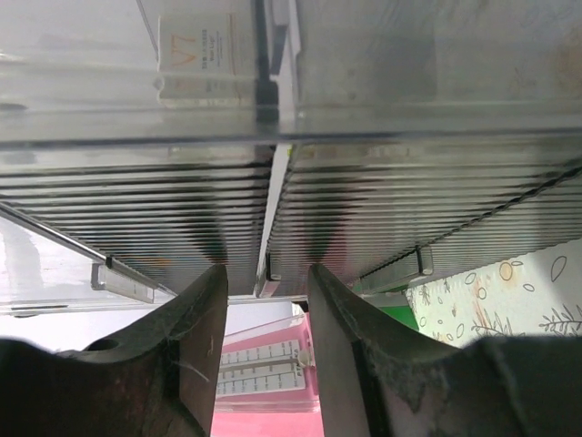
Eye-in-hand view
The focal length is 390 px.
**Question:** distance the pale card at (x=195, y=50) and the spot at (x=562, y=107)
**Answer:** That's roughly 5.8 cm.

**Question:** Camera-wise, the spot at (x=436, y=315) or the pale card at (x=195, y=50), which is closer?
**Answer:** The pale card at (x=195, y=50), I think.

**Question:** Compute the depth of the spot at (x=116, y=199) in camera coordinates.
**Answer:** It's roughly 7.7 cm from the lens.

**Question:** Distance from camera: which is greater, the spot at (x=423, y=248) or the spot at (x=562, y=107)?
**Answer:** The spot at (x=423, y=248) is further away.

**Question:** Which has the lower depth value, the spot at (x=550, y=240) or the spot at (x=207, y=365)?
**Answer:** I'd say the spot at (x=207, y=365).

